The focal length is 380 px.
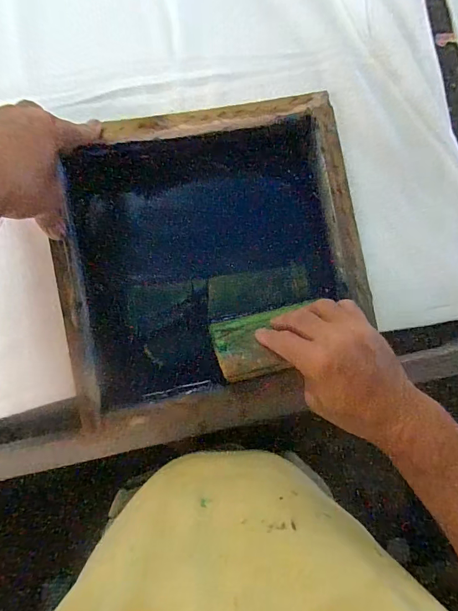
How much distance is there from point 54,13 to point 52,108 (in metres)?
0.13

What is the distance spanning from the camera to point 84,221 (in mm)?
416

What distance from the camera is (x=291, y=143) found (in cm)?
45.9

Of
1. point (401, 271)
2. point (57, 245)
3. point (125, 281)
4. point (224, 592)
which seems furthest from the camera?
point (401, 271)

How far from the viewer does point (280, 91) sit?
1.665ft

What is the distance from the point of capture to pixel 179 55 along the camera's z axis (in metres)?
0.50

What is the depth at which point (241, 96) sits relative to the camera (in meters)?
0.50

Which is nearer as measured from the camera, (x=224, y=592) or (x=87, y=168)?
(x=224, y=592)

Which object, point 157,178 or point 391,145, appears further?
point 391,145

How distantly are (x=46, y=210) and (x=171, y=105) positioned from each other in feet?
0.70

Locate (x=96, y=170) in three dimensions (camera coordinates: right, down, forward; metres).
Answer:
(-0.143, -0.145, 0.422)

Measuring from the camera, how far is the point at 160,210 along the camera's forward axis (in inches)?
18.14

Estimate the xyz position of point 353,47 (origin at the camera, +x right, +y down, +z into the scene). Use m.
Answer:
(0.161, -0.332, 0.507)

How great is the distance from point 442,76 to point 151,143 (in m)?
0.40

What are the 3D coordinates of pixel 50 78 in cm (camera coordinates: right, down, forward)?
(-22.5, -28.5, 49.5)

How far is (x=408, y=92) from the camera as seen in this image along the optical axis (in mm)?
505

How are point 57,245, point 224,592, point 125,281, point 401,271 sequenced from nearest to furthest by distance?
point 224,592
point 57,245
point 125,281
point 401,271

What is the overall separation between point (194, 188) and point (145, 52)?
19.2 centimetres

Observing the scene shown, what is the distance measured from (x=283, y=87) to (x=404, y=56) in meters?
0.16

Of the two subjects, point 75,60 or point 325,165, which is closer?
point 325,165

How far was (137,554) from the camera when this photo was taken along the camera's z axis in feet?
0.94

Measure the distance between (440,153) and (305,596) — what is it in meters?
0.52

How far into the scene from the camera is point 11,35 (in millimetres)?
489
